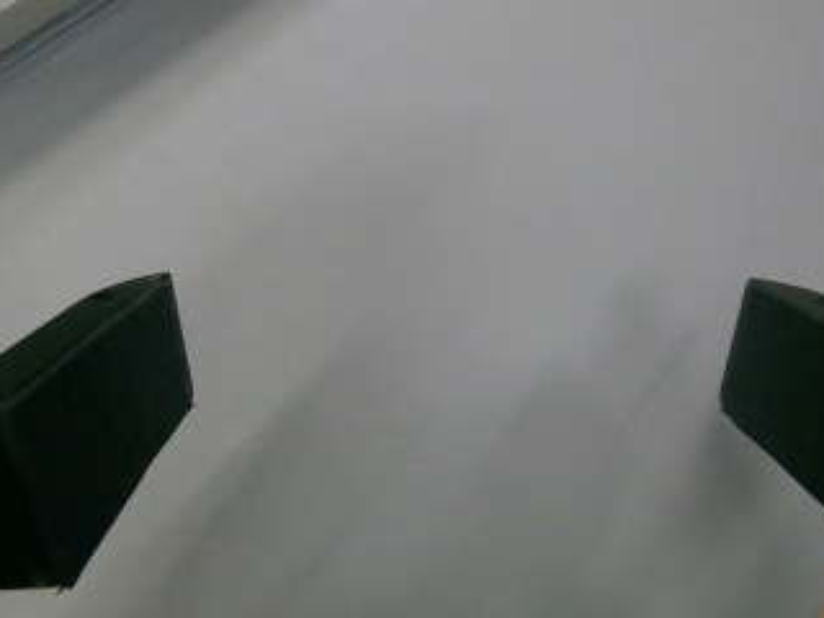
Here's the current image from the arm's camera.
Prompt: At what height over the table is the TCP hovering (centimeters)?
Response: I'd estimate 1.6 centimeters.

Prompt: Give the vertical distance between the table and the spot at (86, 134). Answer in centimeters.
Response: Its height is 0.0 centimeters.

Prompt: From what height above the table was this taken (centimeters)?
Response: The camera is at 11.8 centimeters.

